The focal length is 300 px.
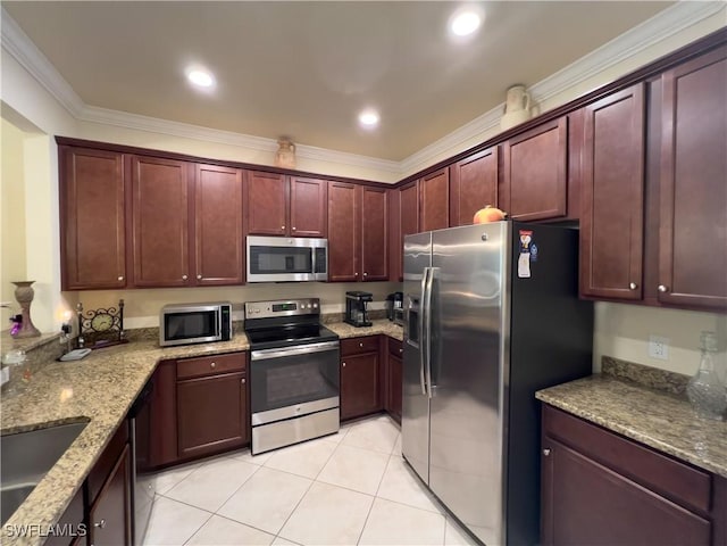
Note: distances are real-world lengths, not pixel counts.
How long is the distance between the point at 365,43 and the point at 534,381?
6.94 feet

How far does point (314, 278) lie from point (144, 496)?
187 centimetres

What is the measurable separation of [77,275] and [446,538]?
300cm

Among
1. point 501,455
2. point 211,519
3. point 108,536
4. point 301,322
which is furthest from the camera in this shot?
point 301,322

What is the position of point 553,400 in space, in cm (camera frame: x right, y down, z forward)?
(94, 63, 147)

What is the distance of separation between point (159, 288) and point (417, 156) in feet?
9.61

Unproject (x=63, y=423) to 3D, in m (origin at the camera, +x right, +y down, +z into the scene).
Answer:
(-1.23, 0.61, 1.21)

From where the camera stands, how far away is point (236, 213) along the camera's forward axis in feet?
8.59

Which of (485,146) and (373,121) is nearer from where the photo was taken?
(485,146)

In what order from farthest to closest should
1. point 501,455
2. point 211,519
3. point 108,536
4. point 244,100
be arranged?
point 244,100
point 211,519
point 501,455
point 108,536

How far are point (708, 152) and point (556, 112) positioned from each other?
0.74 m

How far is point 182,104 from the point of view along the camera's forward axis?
2354 mm

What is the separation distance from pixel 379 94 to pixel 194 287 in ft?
7.12

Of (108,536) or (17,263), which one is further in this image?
(17,263)

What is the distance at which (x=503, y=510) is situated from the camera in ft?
4.94

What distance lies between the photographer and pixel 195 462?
7.66 ft

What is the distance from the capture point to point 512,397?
1514mm

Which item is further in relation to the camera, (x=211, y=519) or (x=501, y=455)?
(x=211, y=519)

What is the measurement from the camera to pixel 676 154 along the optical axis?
4.13 ft

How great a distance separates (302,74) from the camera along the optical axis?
2004 mm

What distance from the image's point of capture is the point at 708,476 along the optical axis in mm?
1007

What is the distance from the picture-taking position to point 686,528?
1056 millimetres

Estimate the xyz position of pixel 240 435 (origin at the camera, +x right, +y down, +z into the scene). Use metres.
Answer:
(-1.00, 1.32, 2.41)
